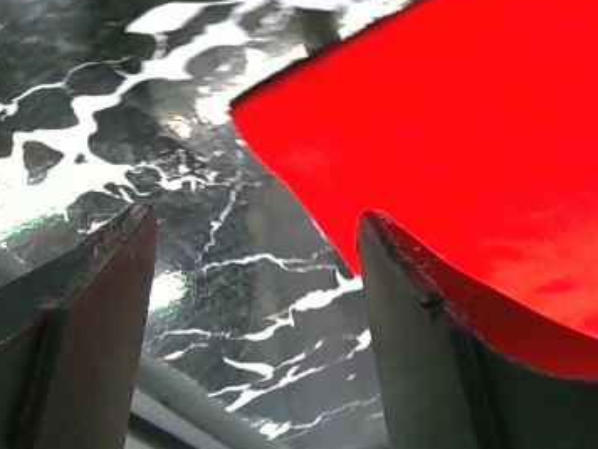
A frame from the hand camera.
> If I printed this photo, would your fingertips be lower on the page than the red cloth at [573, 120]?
Yes
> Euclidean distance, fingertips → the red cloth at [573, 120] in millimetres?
Around 88 mm
